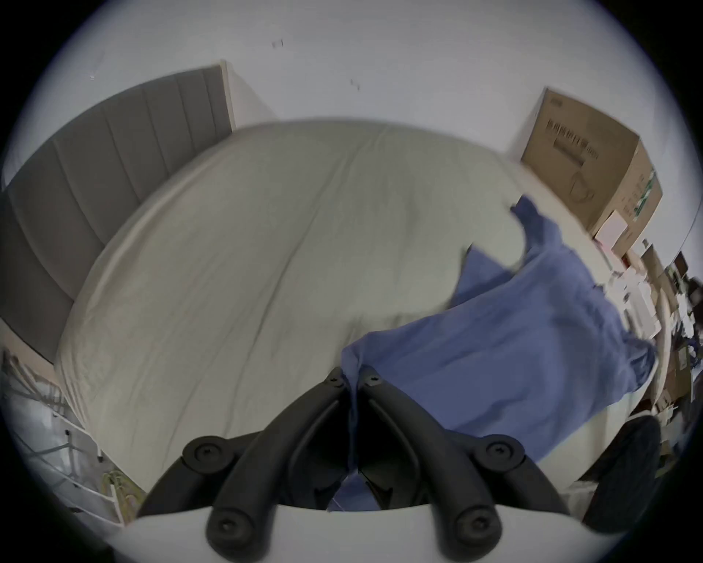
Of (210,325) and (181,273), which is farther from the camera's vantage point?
(181,273)

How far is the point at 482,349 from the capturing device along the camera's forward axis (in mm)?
176

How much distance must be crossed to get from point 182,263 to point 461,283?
1.204ft

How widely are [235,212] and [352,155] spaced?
1.017ft

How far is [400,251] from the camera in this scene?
25.3 cm

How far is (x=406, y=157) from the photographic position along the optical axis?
0.461 meters

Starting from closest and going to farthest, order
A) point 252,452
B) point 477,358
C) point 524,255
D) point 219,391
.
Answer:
1. point 252,452
2. point 219,391
3. point 477,358
4. point 524,255

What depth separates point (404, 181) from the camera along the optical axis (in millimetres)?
370

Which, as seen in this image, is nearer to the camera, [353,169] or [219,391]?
[219,391]

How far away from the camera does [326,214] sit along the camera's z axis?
0.952ft

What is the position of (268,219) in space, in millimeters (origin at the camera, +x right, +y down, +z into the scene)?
(-121, -92, 280)

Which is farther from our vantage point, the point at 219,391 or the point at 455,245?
the point at 455,245

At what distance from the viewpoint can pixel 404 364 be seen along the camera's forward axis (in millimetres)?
169

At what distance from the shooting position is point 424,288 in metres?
0.221

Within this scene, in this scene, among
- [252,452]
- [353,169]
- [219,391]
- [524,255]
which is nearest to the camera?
[252,452]

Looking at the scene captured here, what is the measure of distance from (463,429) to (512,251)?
282 mm

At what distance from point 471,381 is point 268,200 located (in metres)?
0.371

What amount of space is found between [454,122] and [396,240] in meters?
0.906

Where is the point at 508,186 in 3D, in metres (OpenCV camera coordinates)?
(0.461, -0.284, 0.458)

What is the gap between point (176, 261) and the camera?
0.749 ft

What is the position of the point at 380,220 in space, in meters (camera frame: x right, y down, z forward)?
(0.042, -0.088, 0.287)

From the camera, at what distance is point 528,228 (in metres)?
0.322

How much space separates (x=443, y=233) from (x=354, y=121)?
30.80 inches
